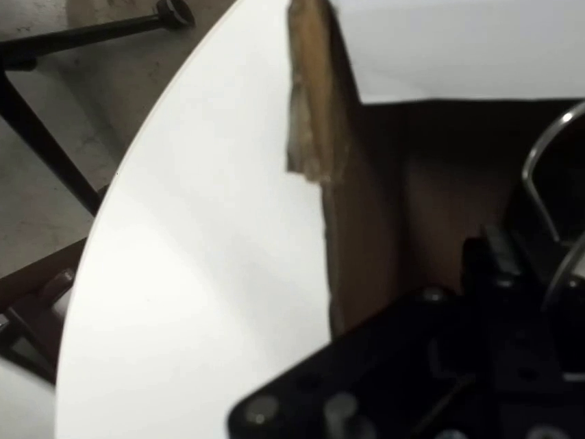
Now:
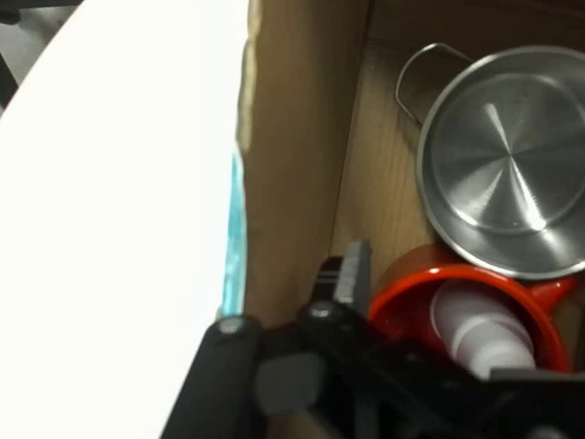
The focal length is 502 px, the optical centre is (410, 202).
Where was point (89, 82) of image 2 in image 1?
[171, 183]
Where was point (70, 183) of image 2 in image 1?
[168, 283]
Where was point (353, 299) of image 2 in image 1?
on the gripper
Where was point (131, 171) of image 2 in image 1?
[226, 265]
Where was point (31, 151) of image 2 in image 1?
[124, 256]
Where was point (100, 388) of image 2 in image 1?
out of view
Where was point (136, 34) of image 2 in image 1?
[211, 130]
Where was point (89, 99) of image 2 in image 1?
[173, 200]
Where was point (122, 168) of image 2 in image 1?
[216, 262]
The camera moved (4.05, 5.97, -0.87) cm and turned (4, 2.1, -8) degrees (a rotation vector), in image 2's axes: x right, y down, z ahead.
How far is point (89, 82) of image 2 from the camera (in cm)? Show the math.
Match in image 1: (171, 183)
Lens distortion: small
Corrected for the turn = (171, 183) rotated by (-4, -2.1, 8) degrees = (151, 183)
Shift in y = 183 − 82 = 101 px
Pixels from centre = 183 − 202 = -19 px
Depth = (focal length × move down − pixels from centre × move ahead) ÷ shift = (502 × 5.97 − (-19) × (-0.87)) ÷ 101 = (2996.94 − 16.53) ÷ 101 = 2980.41 ÷ 101 = 29.5 cm
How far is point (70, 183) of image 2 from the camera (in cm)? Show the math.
Match in image 1: (168, 283)
Lens distortion: small
Corrected for the turn = (168, 283) rotated by (-4, -2.1, 8) degrees = (130, 284)
Shift in y = 284 − 183 = 101 px
Pixels from centre = 284 − 202 = 82 px
Depth = (focal length × move down − pixels from centre × move ahead) ÷ shift = (502 × 5.97 − 82 × (-0.87)) ÷ 101 = (2996.94 − (-71.34)) ÷ 101 = 3068.28 ÷ 101 = 30.4 cm
